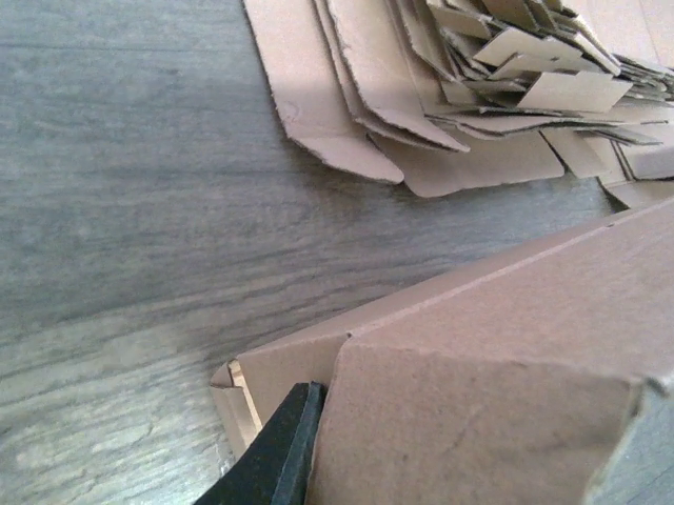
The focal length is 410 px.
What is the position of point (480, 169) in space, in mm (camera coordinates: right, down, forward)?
(100, -62, 294)

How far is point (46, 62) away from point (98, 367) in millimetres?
151

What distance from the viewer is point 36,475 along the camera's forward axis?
15.6 centimetres

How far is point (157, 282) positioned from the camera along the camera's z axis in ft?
0.638

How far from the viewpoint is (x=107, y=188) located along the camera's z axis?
197 millimetres

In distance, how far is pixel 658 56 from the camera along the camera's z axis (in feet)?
1.365

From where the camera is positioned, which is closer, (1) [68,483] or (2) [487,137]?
(1) [68,483]

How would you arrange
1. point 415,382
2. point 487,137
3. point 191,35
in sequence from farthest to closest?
point 487,137, point 191,35, point 415,382

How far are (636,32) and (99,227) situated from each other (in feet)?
1.661

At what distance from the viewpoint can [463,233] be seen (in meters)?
0.290

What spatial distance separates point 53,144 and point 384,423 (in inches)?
8.03

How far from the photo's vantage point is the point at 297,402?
0.079 metres

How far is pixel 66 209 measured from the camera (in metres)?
0.186

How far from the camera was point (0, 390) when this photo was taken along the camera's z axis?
15.9 cm

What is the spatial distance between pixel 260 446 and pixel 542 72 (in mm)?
298

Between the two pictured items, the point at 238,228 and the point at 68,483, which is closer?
the point at 68,483

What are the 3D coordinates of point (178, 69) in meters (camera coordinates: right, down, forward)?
(-0.092, -0.105, 0.230)
